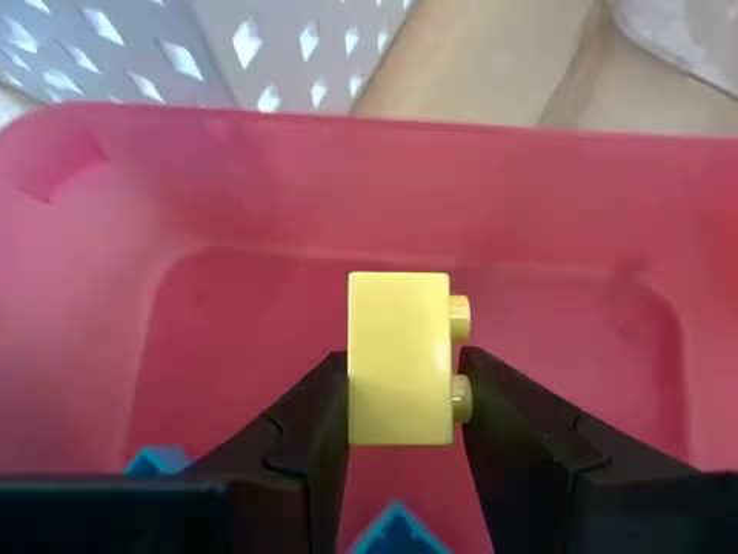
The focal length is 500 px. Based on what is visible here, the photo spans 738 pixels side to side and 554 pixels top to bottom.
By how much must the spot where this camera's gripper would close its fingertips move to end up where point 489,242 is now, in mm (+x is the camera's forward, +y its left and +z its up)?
(38, -27, 30)

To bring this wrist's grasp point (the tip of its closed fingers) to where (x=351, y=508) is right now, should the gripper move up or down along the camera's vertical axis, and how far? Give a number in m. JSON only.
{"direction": "down", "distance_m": 0.046}

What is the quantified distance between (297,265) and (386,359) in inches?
3.08

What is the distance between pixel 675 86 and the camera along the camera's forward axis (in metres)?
0.177

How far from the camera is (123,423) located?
14.8 centimetres

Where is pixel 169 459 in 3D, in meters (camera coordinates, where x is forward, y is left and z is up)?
(0.128, 0.052, -0.048)

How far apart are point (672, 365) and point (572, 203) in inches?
2.62

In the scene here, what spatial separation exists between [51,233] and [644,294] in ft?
0.549

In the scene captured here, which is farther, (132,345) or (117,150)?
(132,345)

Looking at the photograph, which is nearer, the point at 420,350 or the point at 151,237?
the point at 420,350

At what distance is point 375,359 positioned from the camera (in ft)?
0.296

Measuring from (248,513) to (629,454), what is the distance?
0.157 feet

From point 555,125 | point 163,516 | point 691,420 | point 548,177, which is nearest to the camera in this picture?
point 163,516

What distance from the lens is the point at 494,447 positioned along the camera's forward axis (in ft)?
0.270

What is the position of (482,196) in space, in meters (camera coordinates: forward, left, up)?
(0.123, -0.028, 0.020)

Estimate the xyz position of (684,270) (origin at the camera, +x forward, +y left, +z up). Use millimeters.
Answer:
(146, -93, 2)

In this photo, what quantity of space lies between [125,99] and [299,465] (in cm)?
11.8

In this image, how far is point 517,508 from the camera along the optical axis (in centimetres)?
7.4

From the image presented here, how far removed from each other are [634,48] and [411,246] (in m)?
0.115

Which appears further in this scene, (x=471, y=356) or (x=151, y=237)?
(x=151, y=237)

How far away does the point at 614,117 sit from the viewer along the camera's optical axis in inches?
6.86

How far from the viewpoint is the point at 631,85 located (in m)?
0.178

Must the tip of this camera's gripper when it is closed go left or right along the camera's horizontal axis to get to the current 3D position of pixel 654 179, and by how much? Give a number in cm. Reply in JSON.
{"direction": "right", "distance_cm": 5.3}

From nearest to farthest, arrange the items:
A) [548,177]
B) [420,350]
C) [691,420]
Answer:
[420,350] → [548,177] → [691,420]

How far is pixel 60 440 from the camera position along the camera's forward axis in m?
0.128

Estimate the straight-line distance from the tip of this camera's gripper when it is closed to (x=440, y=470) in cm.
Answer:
5.1

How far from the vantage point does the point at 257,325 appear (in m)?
0.156
